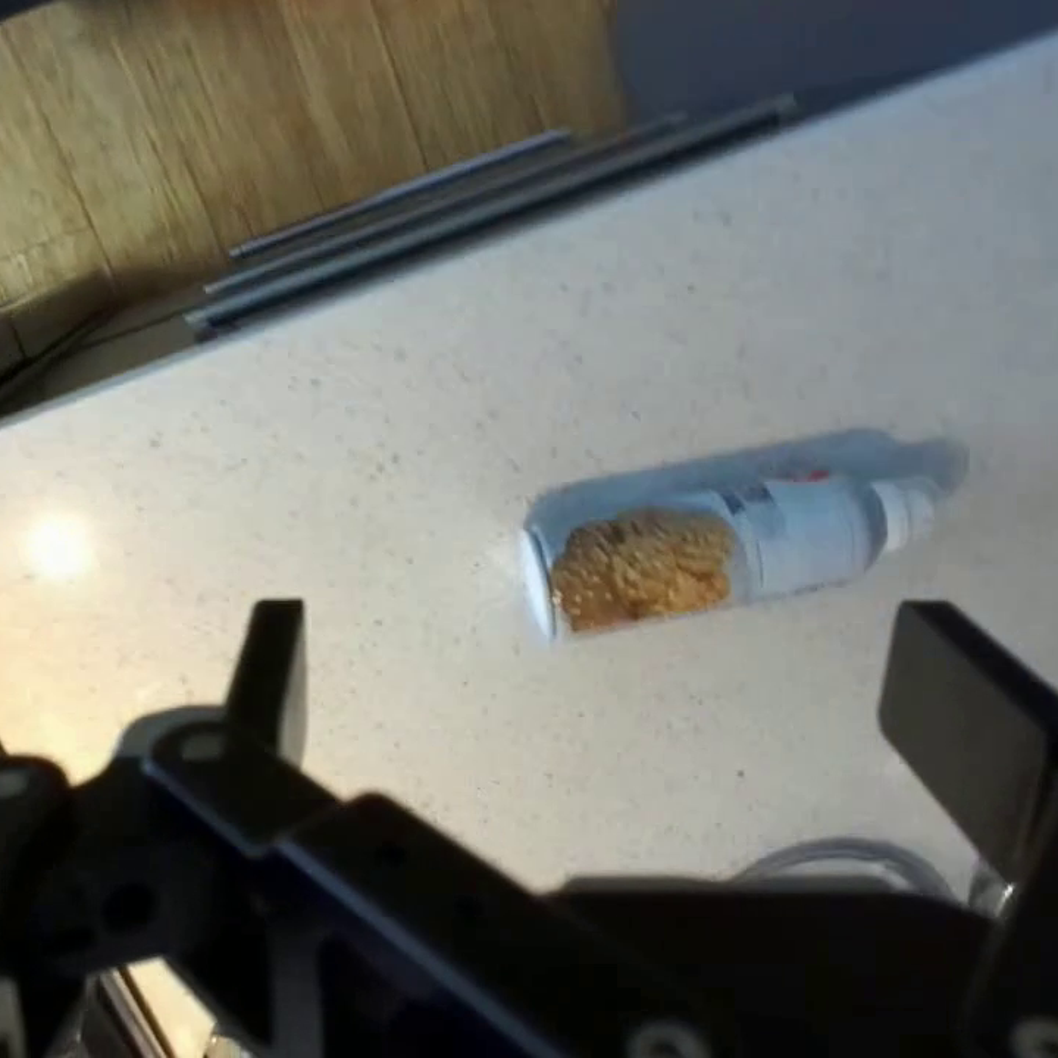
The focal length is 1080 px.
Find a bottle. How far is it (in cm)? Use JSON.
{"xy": [706, 548], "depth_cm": 47.9}
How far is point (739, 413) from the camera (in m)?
0.52
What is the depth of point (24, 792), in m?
0.10
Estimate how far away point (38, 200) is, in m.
1.39
